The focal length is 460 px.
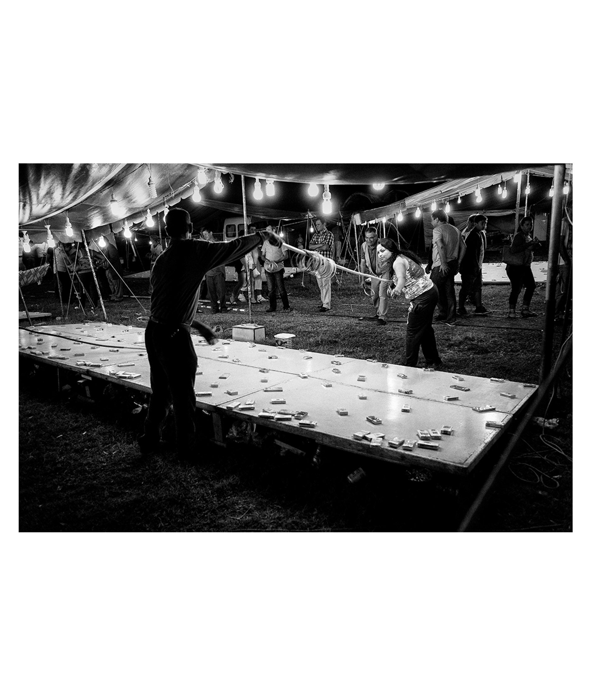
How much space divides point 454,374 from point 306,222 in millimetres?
7719

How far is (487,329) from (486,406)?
11.7ft

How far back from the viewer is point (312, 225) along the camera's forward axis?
10.1m

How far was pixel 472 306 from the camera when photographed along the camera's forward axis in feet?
25.7

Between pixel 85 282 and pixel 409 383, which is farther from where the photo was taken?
pixel 85 282

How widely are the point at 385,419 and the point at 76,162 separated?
2.36 m

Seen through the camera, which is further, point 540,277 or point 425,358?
point 540,277

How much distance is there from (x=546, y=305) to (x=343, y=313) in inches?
194

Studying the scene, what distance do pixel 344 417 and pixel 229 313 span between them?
586 centimetres

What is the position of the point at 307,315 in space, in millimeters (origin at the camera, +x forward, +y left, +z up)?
(7949, -202, 607)

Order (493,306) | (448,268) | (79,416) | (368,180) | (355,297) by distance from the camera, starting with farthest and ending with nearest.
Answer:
(355,297) → (493,306) → (448,268) → (79,416) → (368,180)

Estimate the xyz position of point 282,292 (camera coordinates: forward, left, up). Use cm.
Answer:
(830, 24, 103)

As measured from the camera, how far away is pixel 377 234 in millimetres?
9367

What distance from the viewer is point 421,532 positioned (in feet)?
7.91

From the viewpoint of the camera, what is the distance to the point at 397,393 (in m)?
3.24

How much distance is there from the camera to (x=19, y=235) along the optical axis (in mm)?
3107

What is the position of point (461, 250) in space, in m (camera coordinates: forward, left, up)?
(6.58, -2.38, 1.42)

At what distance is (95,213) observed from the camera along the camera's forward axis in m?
6.19

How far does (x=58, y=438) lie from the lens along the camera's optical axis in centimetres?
347

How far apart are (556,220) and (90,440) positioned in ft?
11.9

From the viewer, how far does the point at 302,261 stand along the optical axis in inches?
171

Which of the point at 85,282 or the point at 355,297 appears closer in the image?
the point at 85,282

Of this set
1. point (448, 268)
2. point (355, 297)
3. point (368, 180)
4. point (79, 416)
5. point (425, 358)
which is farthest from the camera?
point (355, 297)
